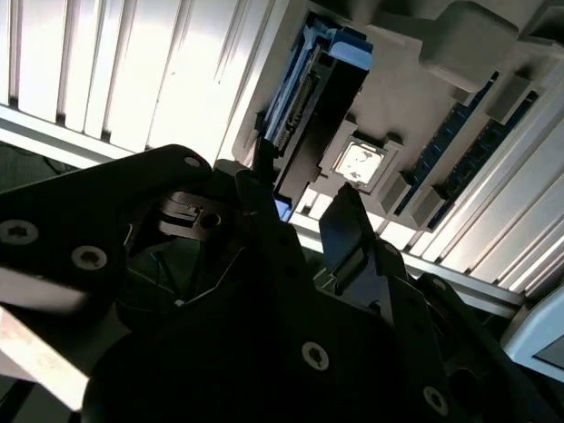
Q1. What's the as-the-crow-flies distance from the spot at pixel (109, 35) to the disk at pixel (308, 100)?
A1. 21.4 cm

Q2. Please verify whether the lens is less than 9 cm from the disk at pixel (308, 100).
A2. No

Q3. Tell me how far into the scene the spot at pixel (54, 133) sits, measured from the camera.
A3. 31.7 cm

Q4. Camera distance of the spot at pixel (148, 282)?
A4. 146.6 cm

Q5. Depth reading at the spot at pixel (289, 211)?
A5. 17.2 cm

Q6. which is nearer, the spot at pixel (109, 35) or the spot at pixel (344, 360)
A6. The spot at pixel (344, 360)

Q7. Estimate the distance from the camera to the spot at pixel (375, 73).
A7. 28.3 cm

